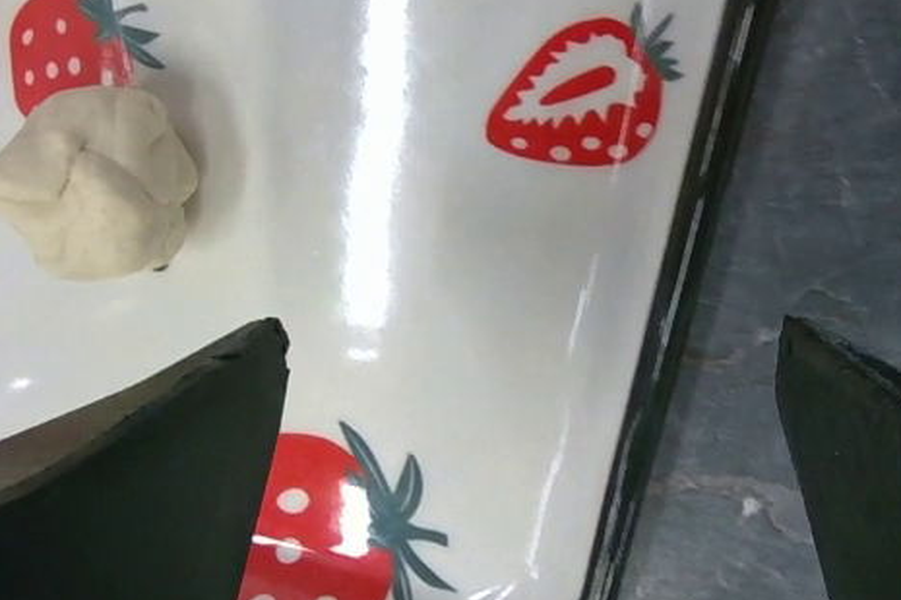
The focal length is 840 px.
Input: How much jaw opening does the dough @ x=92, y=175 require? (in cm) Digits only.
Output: 4.0
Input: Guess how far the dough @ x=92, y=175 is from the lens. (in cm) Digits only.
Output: 16.9
